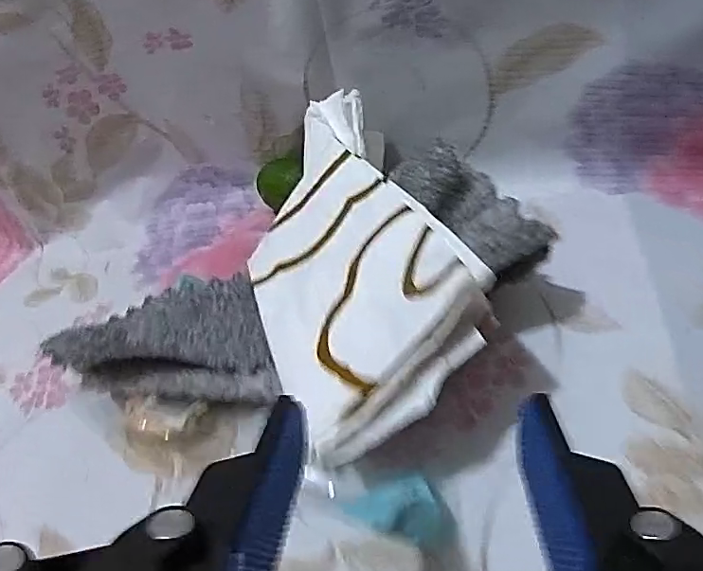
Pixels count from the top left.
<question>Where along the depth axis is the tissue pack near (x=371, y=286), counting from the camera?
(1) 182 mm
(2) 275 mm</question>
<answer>(1)</answer>
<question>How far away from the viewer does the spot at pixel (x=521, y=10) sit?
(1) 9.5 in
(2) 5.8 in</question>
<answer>(1)</answer>
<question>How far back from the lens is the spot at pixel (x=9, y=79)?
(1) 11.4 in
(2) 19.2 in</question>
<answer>(1)</answer>
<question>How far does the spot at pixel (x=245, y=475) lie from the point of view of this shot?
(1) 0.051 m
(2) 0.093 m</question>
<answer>(2)</answer>
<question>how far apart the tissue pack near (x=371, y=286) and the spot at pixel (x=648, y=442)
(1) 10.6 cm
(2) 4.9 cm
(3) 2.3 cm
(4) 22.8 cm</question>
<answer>(1)</answer>
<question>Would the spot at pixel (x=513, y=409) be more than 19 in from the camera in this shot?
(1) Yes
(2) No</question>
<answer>(2)</answer>
